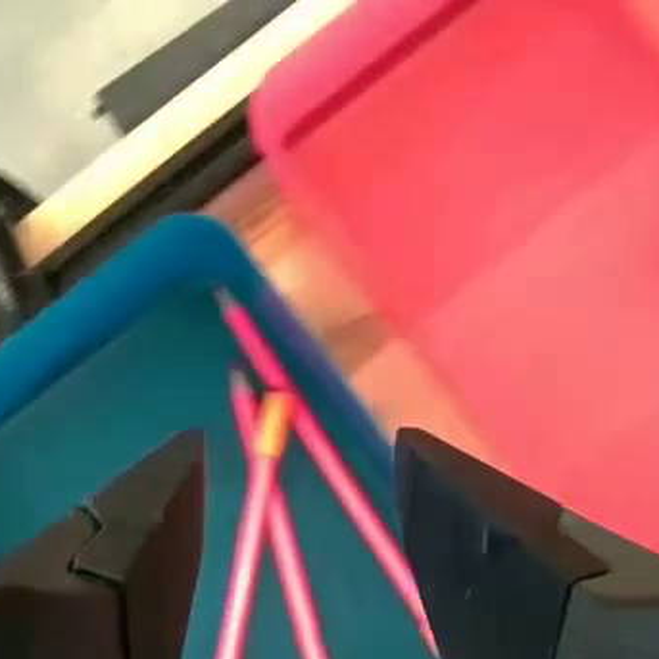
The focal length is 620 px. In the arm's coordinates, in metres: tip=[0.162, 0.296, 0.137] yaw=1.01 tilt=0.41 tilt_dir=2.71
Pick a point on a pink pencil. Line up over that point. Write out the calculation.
Pink pencil: pixel (346, 488)
Going straight down, the gripper lands at: (301, 420)
Error right in the picture ≈ 0.019 m
Error up in the picture ≈ -0.028 m
Picture right, in the arm's axes = (cos(yaw), sin(yaw)) = (cos(1.01), sin(1.01)) = (0.532, 0.847)
Picture up, in the arm's axes = (-sin(yaw), cos(yaw)) = (-0.847, 0.532)
Move = error right × picture right + error up × picture up = 0.019 × (0.532, 0.847) + (-0.028) × (-0.847, 0.532) = (0.034, 0.001) m
New position = tip + move = (0.162, 0.296) + (0.034, 0.001) = (0.196, 0.297) m
Distance to move = √(0.034² + 0.001²) = 0.034 m
Lined up already (within 0.02 m)? 0.034 ≥ 0.02, so no
